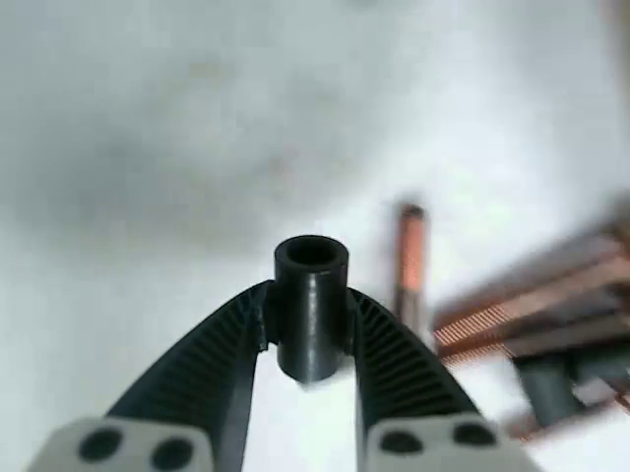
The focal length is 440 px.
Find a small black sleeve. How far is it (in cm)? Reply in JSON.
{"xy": [312, 308], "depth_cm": 12.1}
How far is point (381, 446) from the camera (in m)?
0.07
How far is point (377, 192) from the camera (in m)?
0.14
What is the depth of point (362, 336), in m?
0.11
